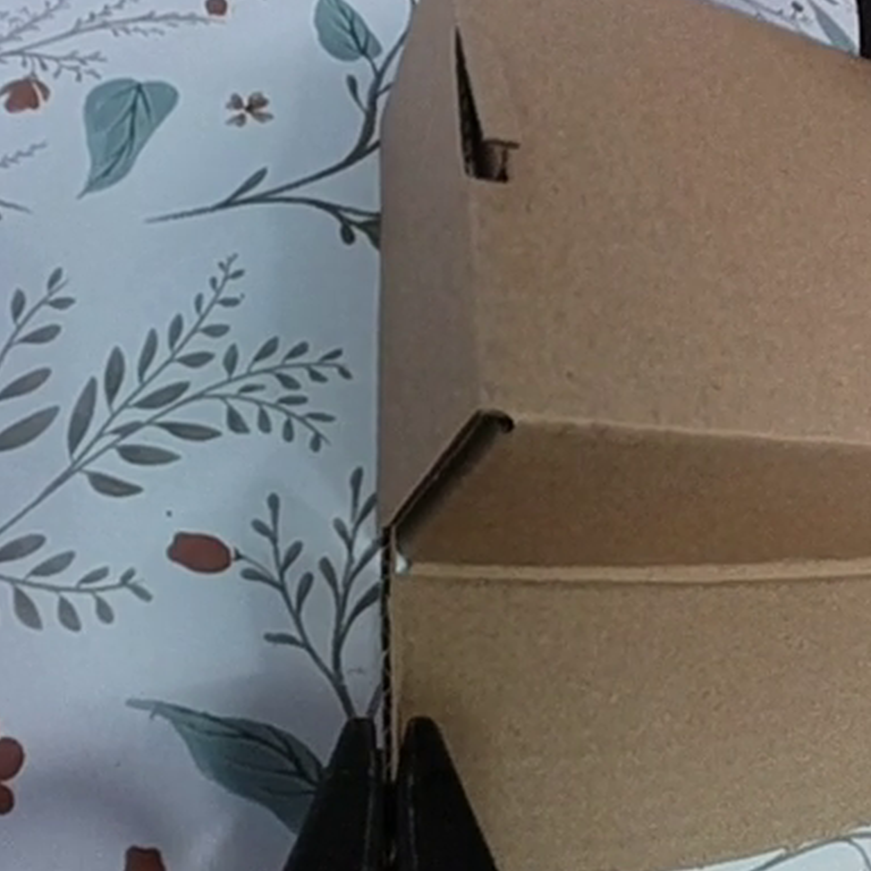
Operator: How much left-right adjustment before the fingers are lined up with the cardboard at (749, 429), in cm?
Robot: About 4.0cm to the right.
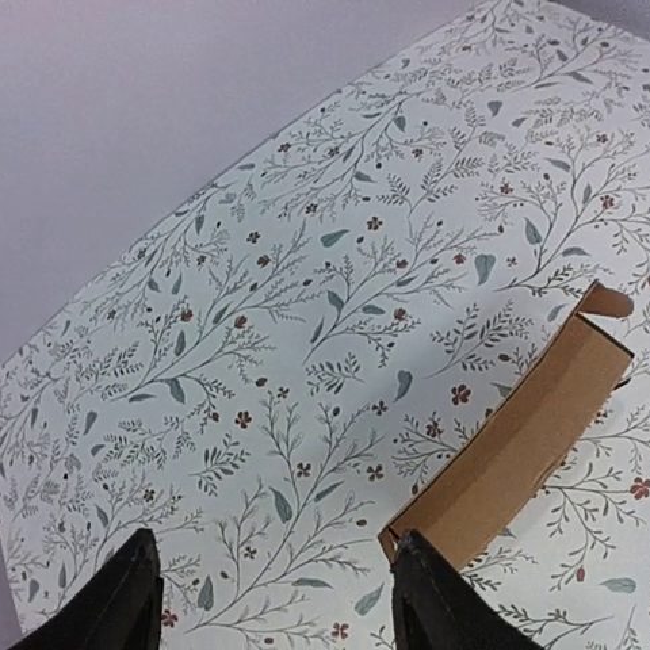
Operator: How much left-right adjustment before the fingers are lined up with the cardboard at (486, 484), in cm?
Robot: About 11.9cm to the right.
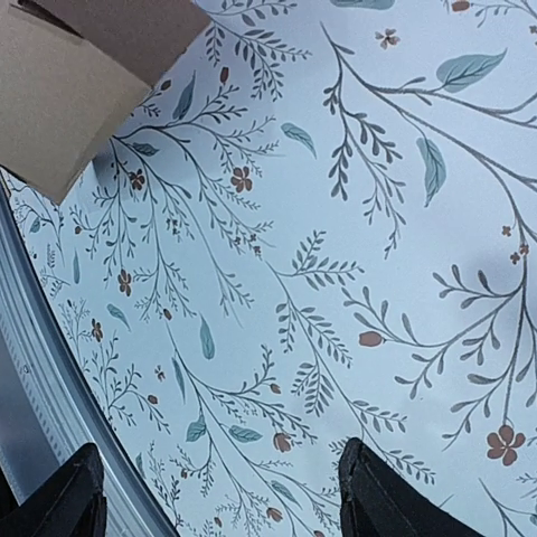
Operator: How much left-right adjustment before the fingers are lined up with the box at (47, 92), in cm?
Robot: About 7.5cm to the left.
